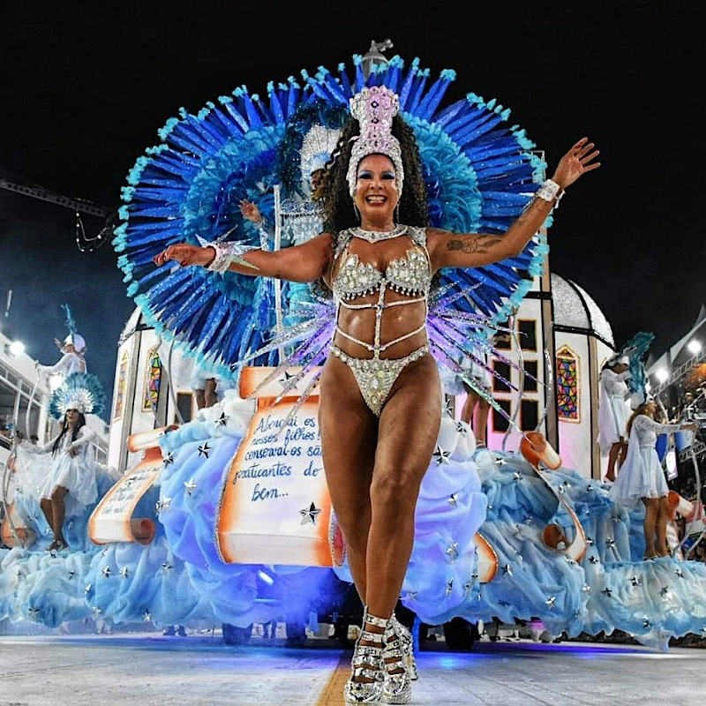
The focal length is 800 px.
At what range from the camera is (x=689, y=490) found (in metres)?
14.8

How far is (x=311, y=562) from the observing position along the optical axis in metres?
4.11

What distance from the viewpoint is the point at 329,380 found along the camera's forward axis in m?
2.66

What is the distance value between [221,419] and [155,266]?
98 cm

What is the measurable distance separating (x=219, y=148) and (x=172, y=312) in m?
1.00

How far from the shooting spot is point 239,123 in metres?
4.73

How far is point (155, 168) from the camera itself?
15.7 ft

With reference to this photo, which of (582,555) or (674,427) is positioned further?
(674,427)

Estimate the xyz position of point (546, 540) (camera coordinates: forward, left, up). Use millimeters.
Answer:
(5527, -1337, -1295)

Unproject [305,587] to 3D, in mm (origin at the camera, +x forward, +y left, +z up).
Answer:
(4910, 290, -1437)

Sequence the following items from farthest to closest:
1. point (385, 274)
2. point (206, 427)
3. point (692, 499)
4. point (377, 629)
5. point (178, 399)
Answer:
point (178, 399)
point (692, 499)
point (206, 427)
point (385, 274)
point (377, 629)

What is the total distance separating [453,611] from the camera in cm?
479

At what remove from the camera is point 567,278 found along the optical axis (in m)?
16.2

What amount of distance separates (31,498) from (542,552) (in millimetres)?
4333

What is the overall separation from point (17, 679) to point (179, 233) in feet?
9.30

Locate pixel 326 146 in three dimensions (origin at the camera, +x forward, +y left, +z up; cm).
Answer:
(477, 16, 123)

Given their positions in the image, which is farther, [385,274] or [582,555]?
[582,555]

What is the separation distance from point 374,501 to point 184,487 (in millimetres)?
2437

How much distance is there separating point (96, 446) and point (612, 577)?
456cm

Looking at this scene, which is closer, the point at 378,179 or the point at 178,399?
the point at 378,179

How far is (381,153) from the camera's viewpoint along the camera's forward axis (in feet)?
9.39

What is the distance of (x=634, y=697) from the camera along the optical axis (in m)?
2.31

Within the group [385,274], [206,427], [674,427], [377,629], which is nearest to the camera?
[377,629]
